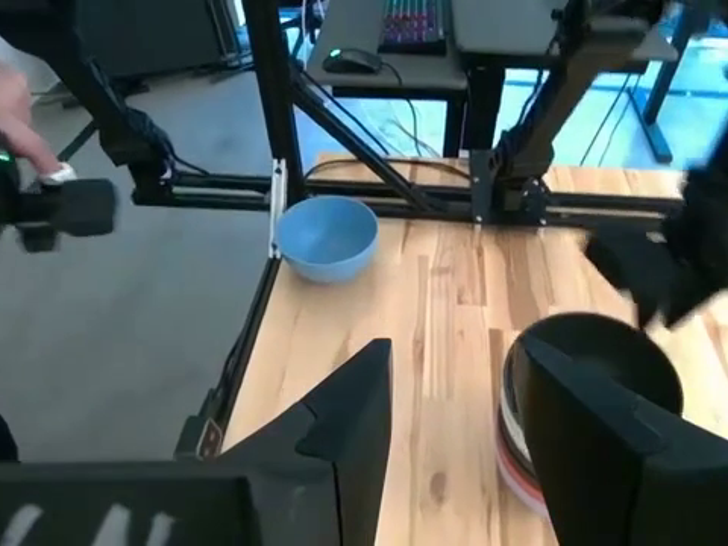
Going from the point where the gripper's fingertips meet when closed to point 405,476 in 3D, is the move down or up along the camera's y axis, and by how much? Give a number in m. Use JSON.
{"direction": "down", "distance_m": 0.210}

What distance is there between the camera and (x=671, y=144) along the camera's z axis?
2.568 m

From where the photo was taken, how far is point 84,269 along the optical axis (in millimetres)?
2149

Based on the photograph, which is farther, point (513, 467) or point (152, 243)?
point (152, 243)

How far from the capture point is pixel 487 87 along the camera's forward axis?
1.092 metres

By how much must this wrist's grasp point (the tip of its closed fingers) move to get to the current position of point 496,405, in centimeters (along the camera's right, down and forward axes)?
(14.5, 14.7, 49.0)

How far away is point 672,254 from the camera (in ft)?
1.137

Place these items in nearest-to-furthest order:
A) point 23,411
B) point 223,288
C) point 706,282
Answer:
1. point 706,282
2. point 23,411
3. point 223,288

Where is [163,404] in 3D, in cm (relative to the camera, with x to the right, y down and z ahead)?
(-65.7, 43.3, 168.1)

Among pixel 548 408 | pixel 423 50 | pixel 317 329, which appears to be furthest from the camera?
pixel 423 50

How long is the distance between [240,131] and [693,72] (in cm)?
298.1

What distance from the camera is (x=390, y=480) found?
544mm

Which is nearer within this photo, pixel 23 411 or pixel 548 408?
pixel 548 408

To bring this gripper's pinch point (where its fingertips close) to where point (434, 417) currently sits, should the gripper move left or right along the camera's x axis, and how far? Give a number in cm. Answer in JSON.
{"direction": "right", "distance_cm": 6.6}

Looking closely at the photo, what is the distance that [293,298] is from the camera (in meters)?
0.737

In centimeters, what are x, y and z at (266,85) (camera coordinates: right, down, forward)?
(-13.5, -26.3, 70.3)

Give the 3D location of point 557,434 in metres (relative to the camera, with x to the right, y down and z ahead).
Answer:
(0.032, 0.027, 0.079)

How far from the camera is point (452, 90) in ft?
3.567

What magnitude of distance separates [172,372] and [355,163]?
1175mm

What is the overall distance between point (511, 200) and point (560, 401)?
772 mm

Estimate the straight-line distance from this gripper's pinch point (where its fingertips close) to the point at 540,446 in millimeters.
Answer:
27

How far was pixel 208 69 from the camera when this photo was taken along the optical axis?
341.2 cm

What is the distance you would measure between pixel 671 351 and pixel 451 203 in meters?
0.412

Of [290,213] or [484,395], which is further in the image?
[290,213]

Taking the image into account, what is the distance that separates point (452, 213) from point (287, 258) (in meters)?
0.303

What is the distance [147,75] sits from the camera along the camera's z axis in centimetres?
328.7
